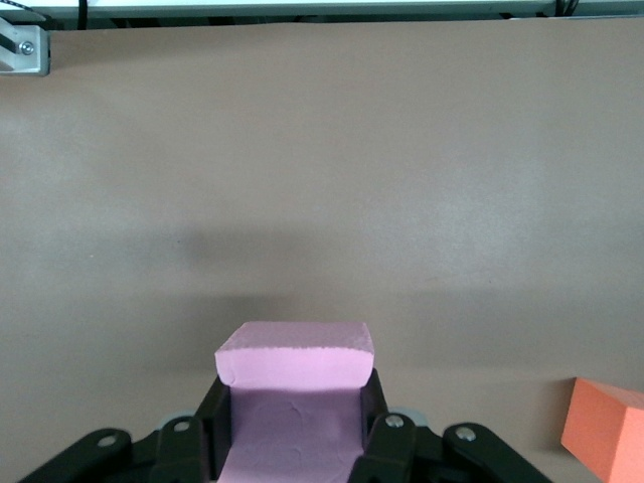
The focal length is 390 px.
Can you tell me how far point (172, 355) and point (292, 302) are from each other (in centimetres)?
11.5

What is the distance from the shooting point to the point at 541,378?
1.084 feet

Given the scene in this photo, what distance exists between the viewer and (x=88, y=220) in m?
0.341

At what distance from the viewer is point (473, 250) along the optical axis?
0.332 metres

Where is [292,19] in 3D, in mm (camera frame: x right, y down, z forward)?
(-28, -197, 340)

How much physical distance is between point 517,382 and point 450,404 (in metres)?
0.060

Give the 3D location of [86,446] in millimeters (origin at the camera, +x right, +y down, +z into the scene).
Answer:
(-64, 54, 103)

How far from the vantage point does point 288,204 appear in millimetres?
336

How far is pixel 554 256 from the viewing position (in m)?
0.330

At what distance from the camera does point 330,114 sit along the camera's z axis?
334 mm

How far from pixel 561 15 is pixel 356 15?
176 millimetres

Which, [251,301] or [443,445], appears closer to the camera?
[443,445]

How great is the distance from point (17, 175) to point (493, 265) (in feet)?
1.389

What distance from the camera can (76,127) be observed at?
0.340m

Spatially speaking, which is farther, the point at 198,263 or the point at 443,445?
the point at 198,263

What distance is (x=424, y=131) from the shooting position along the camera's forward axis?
0.332m

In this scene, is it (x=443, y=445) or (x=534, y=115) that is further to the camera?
(x=534, y=115)
